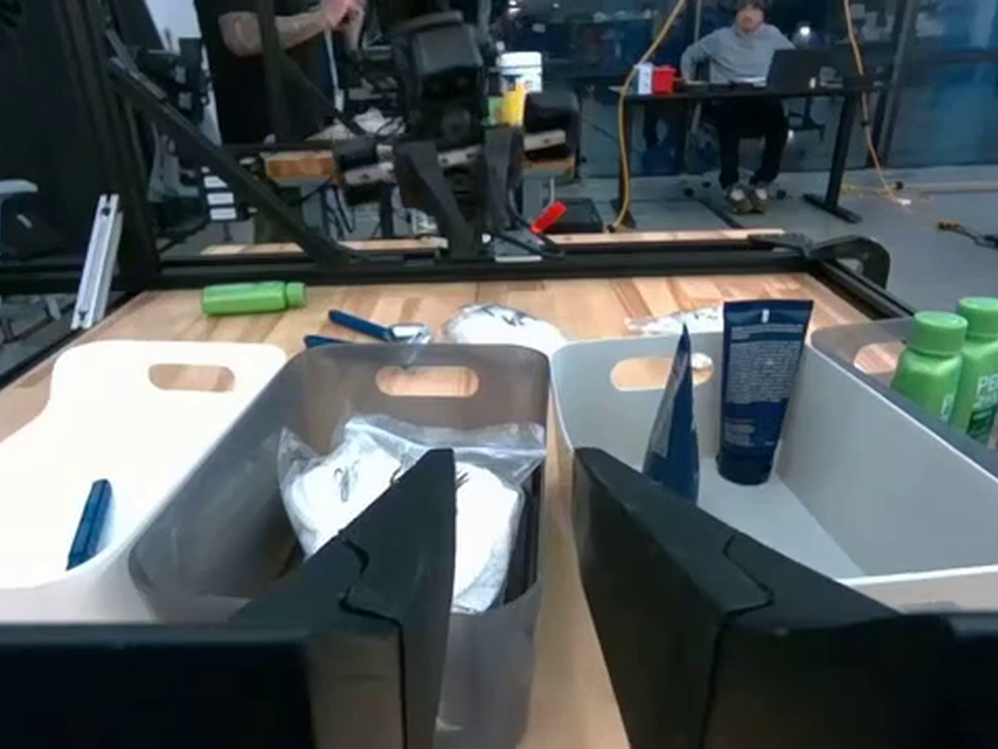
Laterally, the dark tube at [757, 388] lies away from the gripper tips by 0.144 metres to the right.
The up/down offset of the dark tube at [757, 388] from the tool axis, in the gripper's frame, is 0.077 metres down.
